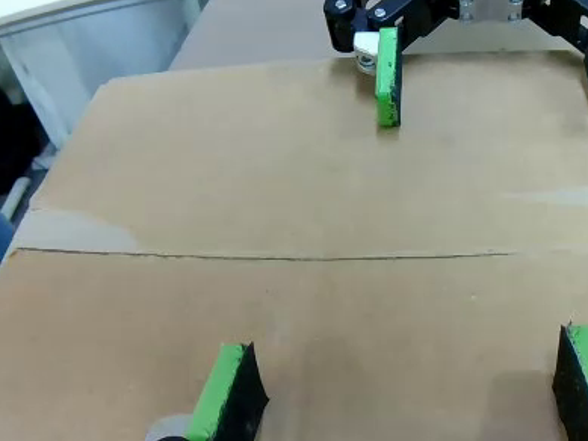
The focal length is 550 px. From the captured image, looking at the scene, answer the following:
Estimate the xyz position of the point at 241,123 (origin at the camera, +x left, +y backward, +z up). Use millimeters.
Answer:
(24, -243, 43)

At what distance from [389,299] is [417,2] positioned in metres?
0.14

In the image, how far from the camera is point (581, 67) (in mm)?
227

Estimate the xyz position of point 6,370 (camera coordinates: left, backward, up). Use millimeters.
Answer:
(101, -169, -53)

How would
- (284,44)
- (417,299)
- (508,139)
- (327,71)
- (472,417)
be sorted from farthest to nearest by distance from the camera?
(284,44) > (327,71) > (508,139) > (417,299) > (472,417)

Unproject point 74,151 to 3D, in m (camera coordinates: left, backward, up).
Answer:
(0.109, -0.255, 0.032)

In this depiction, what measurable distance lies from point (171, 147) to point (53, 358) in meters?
0.11

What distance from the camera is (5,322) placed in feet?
0.62

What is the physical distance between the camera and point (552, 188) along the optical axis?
182 mm

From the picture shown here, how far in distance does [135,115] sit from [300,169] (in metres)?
0.10

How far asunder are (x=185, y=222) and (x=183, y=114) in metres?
0.07

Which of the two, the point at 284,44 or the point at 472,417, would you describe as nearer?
the point at 472,417

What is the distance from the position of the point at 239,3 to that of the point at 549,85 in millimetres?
414

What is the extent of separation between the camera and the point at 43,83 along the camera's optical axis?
69.30 inches

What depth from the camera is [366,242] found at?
0.598 ft

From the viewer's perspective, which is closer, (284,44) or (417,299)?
(417,299)

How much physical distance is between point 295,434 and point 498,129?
0.14 metres

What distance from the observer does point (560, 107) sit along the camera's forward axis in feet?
0.69

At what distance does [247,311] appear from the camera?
0.17 metres

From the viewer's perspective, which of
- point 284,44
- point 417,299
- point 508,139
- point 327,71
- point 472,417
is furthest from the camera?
point 284,44

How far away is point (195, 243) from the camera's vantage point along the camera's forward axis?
19.9cm

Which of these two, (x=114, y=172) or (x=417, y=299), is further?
(x=114, y=172)

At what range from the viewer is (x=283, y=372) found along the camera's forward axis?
149mm
